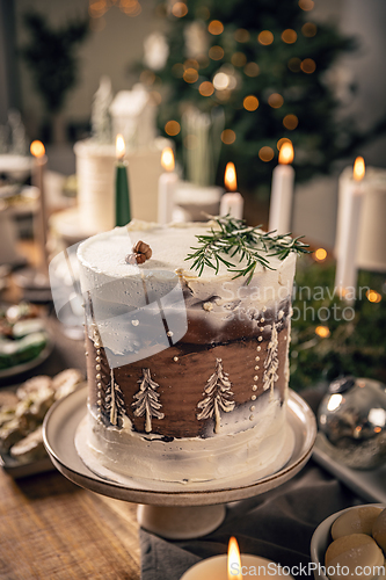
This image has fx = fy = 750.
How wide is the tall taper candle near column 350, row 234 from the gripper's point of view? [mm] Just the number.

21

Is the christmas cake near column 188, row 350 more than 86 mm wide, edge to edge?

Yes

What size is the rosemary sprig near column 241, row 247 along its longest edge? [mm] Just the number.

99

